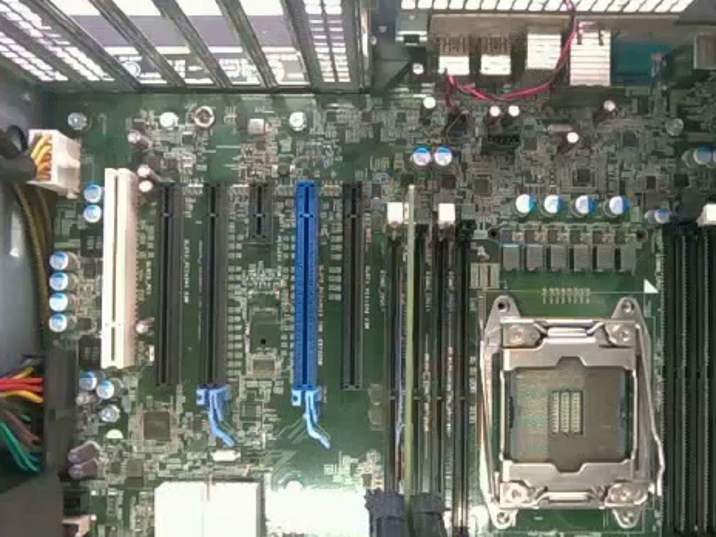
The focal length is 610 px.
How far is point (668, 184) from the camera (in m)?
0.276
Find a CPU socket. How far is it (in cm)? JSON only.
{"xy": [570, 440], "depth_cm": 27.0}
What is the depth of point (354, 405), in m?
0.273
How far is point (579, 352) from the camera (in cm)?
26.6
